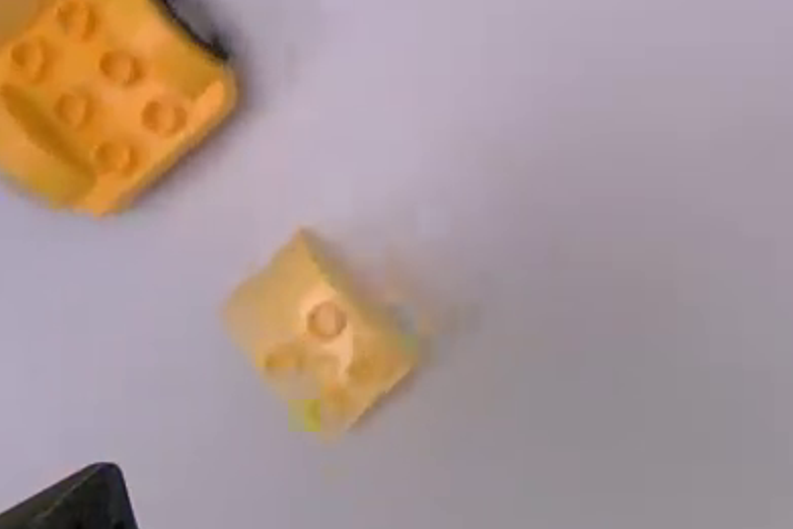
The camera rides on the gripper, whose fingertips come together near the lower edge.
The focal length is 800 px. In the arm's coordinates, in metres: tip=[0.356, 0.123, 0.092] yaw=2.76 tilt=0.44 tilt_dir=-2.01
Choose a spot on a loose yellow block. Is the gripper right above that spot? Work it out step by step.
Loose yellow block: at (327, 339)
Where the gripper would land: (513, 333)
Offset right in the image ≈ -0.046 m
Offset up in the image ≈ 0.002 m
Image right, in the arm's axes = (cos(yaw), sin(yaw)) = (cos(2.76), sin(2.76)) = (-0.928, 0.372)
Image up, in the arm's axes = (-sin(yaw), cos(yaw)) = (-0.372, -0.928)
Move = offset right * image right + offset up * image up = -0.046 * (-0.928, 0.372) + 0.002 * (-0.372, -0.928) = (0.042, -0.019) m
New position = tip + move = (0.356, 0.123) + (0.042, -0.019) = (0.398, 0.104) m
Distance to move = sqrt(0.042^2 + (-0.019)^2) = 0.046 m
Lined up (within 0.02 m)? 0.046 >= 0.02, so no
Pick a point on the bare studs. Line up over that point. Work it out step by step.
Bare studs: at (76, 106)
Where the gripper would land: (513, 333)
Offset right in the image ≈ -0.107 m
Offset up in the image ≈ 0.060 m
Image right, in the arm's axes = (cos(yaw), sin(yaw)) = (cos(2.76), sin(2.76)) = (-0.928, 0.372)
Image up, in the arm's axes = (-sin(yaw), cos(yaw)) = (-0.372, -0.928)
Move = offset right * image right + offset up * image up = -0.107 * (-0.928, 0.372) + 0.060 * (-0.372, -0.928) = (0.077, -0.095) m
New position = tip + move = (0.356, 0.123) + (0.077, -0.095) = (0.433, 0.028) m
Distance to move = sqrt(0.077^2 + (-0.095)^2) = 0.122 m
Lined up before moving (within 0.02 m)? 0.122 >= 0.02, so no
